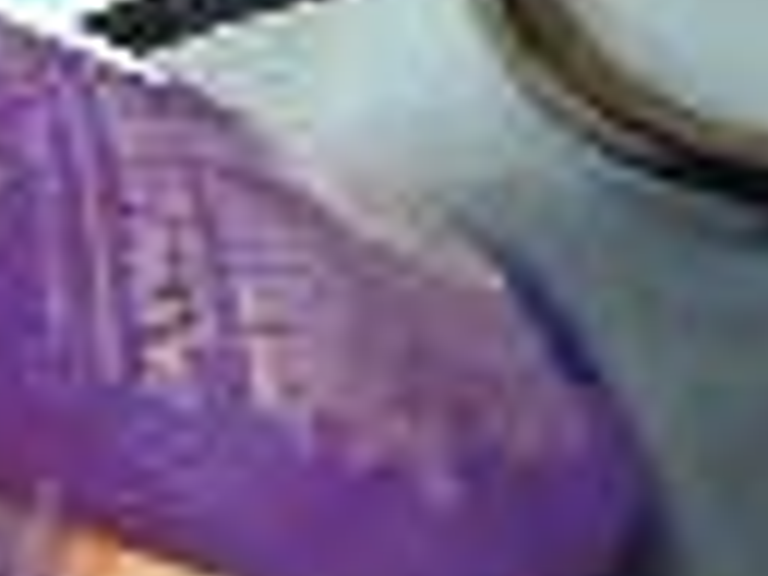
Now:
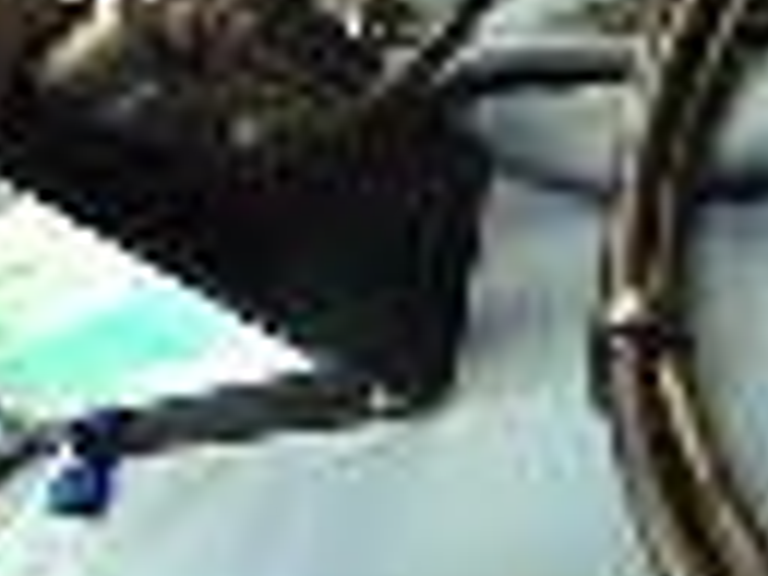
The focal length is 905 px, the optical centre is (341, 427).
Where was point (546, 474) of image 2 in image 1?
[423, 10]
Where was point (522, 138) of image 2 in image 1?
out of view
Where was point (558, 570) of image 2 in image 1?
[436, 78]
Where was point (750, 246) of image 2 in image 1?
out of view
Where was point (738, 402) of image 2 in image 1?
out of view
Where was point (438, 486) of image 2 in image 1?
[346, 38]
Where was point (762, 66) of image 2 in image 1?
out of view
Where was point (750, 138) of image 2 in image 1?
out of view
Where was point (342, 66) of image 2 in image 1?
out of view
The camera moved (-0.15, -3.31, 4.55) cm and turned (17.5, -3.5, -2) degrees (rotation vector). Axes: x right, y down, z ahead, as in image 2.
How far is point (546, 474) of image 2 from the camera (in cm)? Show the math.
Same point in image 1: (423, 10)
Lens distortion: too large to triangulate
Estimated depth ≈ 13.5 cm
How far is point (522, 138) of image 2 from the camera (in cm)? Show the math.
Same point in image 1: out of view, so can't triangulate
Estimated depth ≈ 15.2 cm
